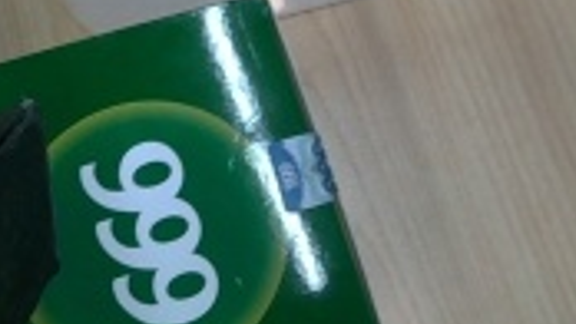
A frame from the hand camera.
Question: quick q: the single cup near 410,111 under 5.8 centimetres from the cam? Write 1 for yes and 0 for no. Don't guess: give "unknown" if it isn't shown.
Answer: unknown

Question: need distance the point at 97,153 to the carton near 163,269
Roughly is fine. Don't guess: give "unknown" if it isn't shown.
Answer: 3 centimetres

